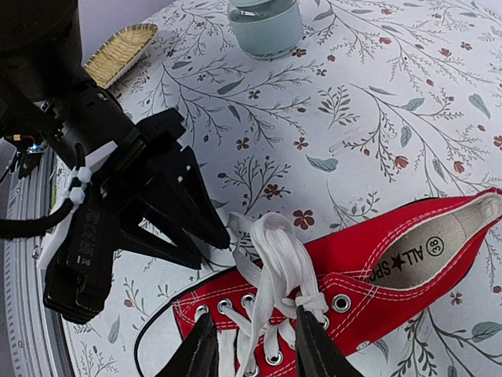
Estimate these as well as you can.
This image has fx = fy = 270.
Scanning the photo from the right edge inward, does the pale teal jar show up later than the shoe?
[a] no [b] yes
[b]

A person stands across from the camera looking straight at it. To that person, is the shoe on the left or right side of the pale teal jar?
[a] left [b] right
[a]

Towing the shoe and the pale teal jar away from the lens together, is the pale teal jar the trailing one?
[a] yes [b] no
[b]

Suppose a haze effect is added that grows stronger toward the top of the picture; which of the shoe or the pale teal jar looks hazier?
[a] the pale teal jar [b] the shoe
[a]

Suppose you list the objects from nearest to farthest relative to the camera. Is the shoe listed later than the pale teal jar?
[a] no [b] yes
[a]

